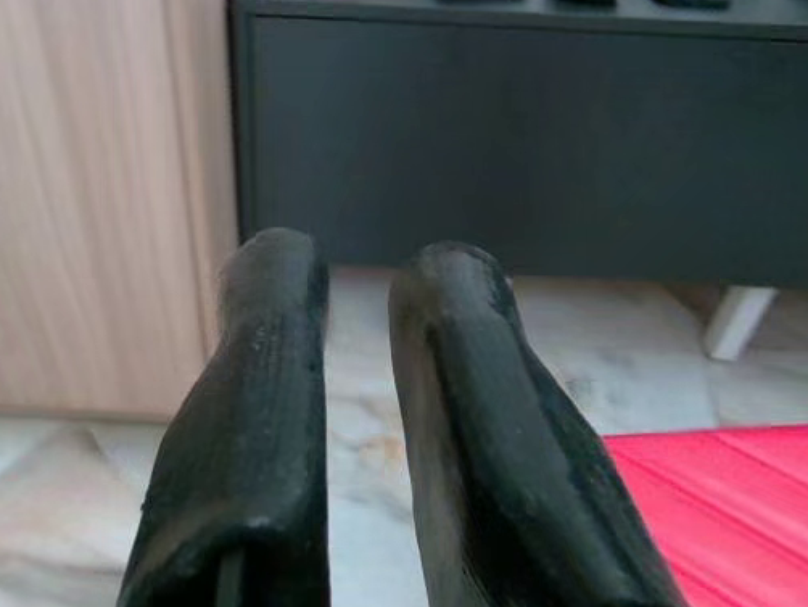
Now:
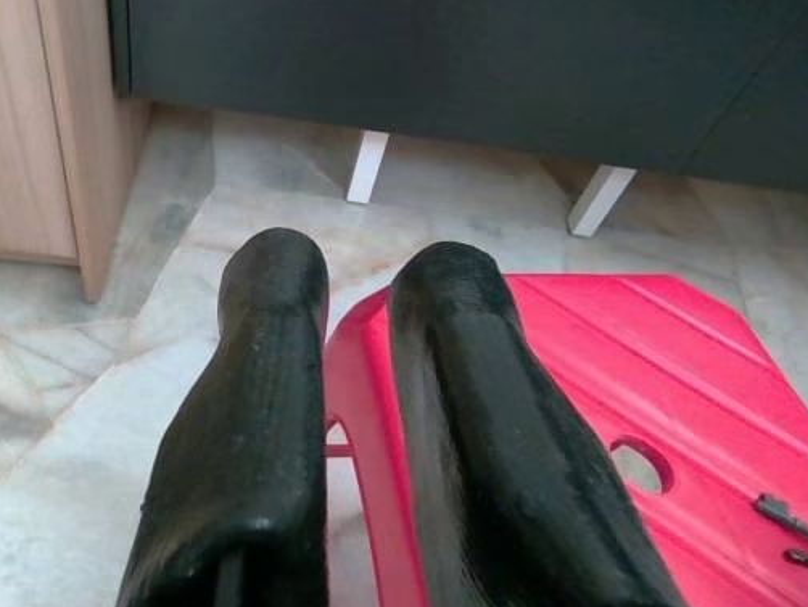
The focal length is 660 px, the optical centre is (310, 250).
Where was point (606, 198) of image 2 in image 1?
[743, 319]
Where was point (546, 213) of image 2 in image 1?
[678, 337]
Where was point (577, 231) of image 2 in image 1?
[716, 354]
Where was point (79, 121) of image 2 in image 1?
[218, 289]
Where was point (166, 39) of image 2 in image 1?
[290, 204]
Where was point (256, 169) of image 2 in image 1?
[372, 315]
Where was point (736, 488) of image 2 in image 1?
out of view
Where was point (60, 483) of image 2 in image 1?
out of view
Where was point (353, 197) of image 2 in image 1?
hidden
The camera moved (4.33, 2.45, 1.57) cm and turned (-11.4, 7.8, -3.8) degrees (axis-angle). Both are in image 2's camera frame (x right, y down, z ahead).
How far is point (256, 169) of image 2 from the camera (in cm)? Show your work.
In image 1: (372, 315)
Lens distortion: small
Without the rotation = (372, 315) rotated by (11.4, -7.8, 3.8) degrees = (282, 184)
Shift in x = 282 - 256 = 26 px
Pixels from centre = 282 - 310 = -28 px
Depth = (focal length * move right - pixels from centre * move ahead) / shift = (660 * 4.33 - (-28) * 1.57) / 26 = (2857.8 - (-43.96)) / 26 = 2901.76 / 26 = 111.6 cm
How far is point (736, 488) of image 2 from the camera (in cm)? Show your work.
In image 1: out of view, so can't triangulate
Depth: about 34.3 cm
